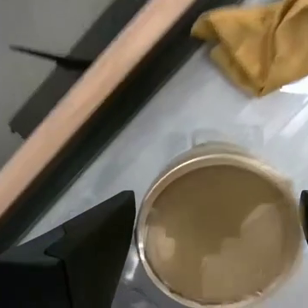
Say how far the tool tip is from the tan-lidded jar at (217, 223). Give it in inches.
0.5 inches, roughly.

